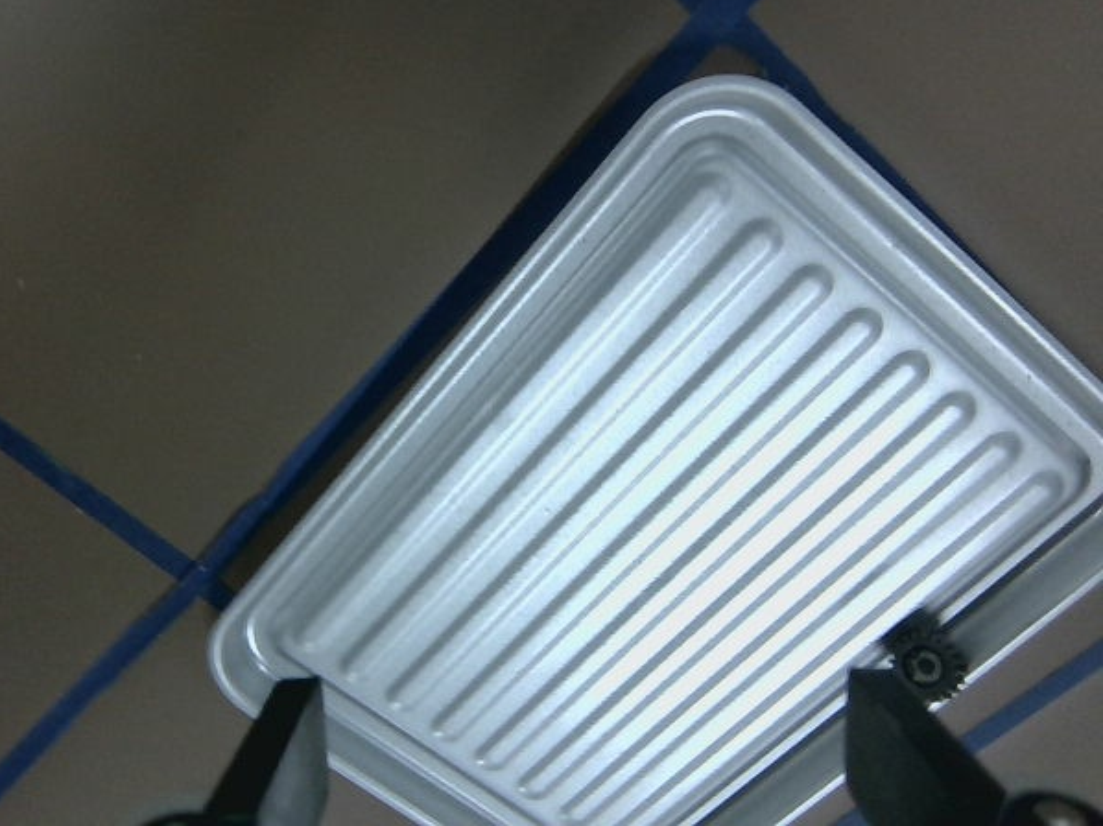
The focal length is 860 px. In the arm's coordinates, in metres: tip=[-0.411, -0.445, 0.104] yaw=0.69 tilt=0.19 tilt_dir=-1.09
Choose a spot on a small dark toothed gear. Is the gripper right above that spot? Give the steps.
Small dark toothed gear: at (928, 660)
Spot straight below the gripper: (568, 460)
Gap right in the image ≈ 0.115 m
Gap up in the image ≈ -0.068 m
Image right, in the arm's axes = (cos(yaw), sin(yaw)) = (cos(0.69), sin(0.69)) = (0.771, 0.637)
Image up, in the arm's axes = (-sin(yaw), cos(yaw)) = (-0.637, 0.771)
Move = gap right × image right + gap up × image up = 0.115 × (0.771, 0.637) + (-0.068) × (-0.637, 0.771) = (0.132, 0.021) m
Target = tip + move = (-0.411, -0.445) + (0.132, 0.021) = (-0.279, -0.424) m
Distance to move = √(0.132² + 0.021²) = 0.134 m
Lined up (within 0.02 m)? 0.134 ≥ 0.02, so no
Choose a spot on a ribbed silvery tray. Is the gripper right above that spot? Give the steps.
Ribbed silvery tray: at (744, 424)
Spot straight below the gripper: (568, 460)
Gap right in the image ≈ 0.053 m
Gap up in the image ≈ 0.012 m
Image right, in the arm's axes = (cos(yaw), sin(yaw)) = (cos(0.69), sin(0.69)) = (0.771, 0.637)
Image up, in the arm's axes = (-sin(yaw), cos(yaw)) = (-0.637, 0.771)
Move = gap right × image right + gap up × image up = 0.053 × (0.771, 0.637) + 0.012 × (-0.637, 0.771) = (0.033, 0.043) m
Target = tip + move = (-0.411, -0.445) + (0.033, 0.043) = (-0.378, -0.402) m
Distance to move = √(0.033² + 0.043²) = 0.054 m
Lined up (within 0.02 m)? 0.054 ≥ 0.02, so no
